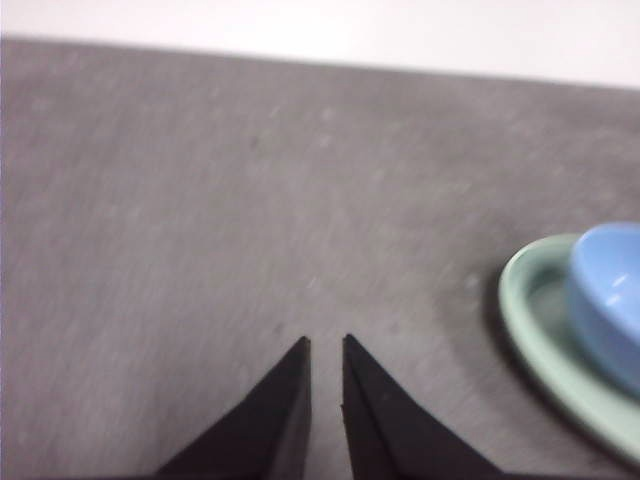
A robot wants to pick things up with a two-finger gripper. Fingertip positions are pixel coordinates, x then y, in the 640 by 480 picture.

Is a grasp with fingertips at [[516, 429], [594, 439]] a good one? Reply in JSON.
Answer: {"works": false, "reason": "misses"}

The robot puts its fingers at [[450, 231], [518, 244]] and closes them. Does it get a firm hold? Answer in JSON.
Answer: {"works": false, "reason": "misses"}

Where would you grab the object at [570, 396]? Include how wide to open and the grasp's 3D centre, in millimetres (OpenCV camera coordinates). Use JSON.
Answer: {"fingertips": [[474, 325], [558, 337]], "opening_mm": 56, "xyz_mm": [123, 59, 297]}

